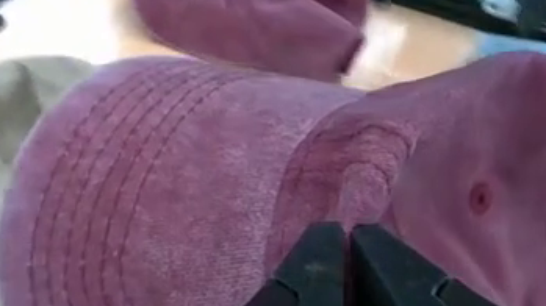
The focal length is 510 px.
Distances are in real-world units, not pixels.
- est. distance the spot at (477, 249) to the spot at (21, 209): 11.5cm.
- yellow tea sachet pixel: Not visible.
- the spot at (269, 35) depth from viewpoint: 39.3cm.
